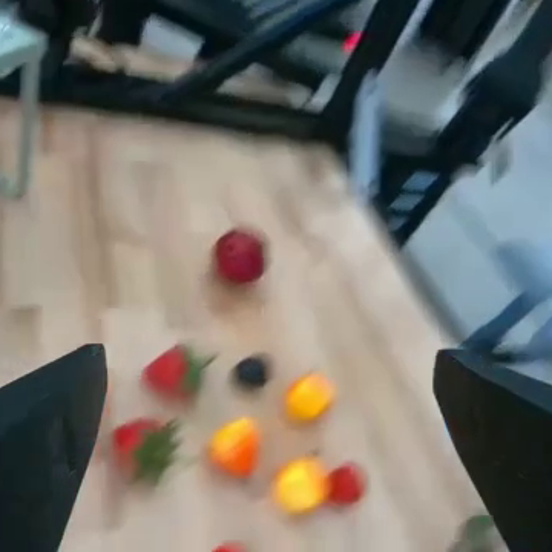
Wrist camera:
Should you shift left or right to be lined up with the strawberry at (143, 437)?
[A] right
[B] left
[B] left
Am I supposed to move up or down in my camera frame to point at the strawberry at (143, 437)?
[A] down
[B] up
[A] down
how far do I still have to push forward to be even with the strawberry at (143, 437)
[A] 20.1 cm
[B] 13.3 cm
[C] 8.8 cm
[B] 13.3 cm
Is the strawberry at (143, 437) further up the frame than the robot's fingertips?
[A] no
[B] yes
[A] no
